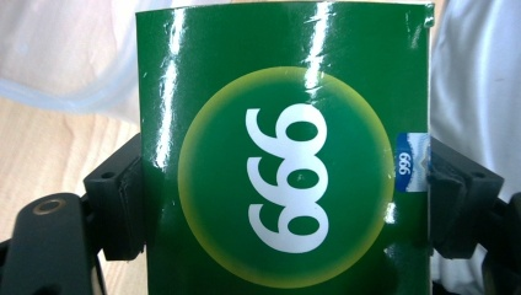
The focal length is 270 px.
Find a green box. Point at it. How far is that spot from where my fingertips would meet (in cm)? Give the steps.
Where the fingertips would meet: at (272, 136), depth ≈ 10.8 cm
Green box: at (284, 82), depth ≈ 6.9 cm
Forward = object depth - fingertip depth = 6.9 - 10.8 = -3.9 cm
Right of the fingertips ≈ 0.1 cm
Down from the fingertips ≈ -1.2 cm
Total distance = sqrt(forward^2 + right^2 + down^2) = sqrt((-3.9)^2 + 0.1^2 + (-1.2)^2) = 4.1 cm
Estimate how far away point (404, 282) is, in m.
0.076
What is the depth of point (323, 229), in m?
0.073
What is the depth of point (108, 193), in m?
0.068
